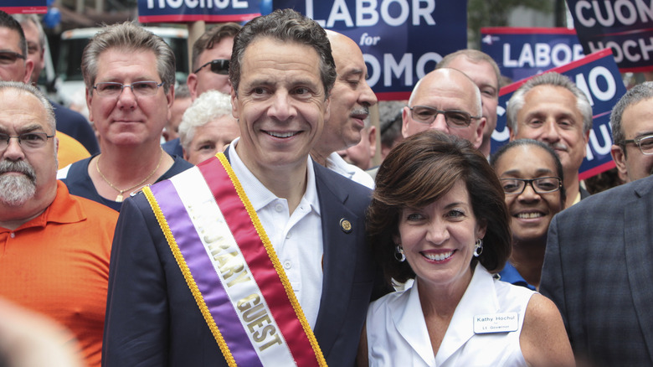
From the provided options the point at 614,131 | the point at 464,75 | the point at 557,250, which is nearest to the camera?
the point at 557,250

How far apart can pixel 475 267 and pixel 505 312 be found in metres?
0.28

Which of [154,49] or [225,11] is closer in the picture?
[154,49]

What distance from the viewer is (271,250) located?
9.07 ft

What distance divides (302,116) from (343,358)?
2.79 ft

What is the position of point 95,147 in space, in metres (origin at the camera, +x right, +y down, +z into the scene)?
(-1.56, -0.25, 5.40)

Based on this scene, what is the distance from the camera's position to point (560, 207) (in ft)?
13.4

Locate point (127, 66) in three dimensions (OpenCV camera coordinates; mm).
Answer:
(-976, -573, 3910)

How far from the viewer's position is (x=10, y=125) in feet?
10.7

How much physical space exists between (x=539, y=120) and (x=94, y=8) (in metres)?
29.3

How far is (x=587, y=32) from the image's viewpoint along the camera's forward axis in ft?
19.3

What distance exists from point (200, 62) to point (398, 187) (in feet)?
10.00

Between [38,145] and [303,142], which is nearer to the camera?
[303,142]

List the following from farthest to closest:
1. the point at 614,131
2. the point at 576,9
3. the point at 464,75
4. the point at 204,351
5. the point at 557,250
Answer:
the point at 576,9
the point at 464,75
the point at 614,131
the point at 557,250
the point at 204,351

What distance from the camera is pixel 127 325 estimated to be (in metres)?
2.53

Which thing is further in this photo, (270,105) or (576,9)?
(576,9)

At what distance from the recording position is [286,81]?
2.73m

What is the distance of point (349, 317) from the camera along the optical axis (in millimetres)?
2803

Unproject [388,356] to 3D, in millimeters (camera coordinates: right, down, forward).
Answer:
(226, 626, 2887)

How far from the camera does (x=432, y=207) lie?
2.88 metres

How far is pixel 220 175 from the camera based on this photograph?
9.43 feet

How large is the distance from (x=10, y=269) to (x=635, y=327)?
2346 mm

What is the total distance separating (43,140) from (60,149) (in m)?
1.26
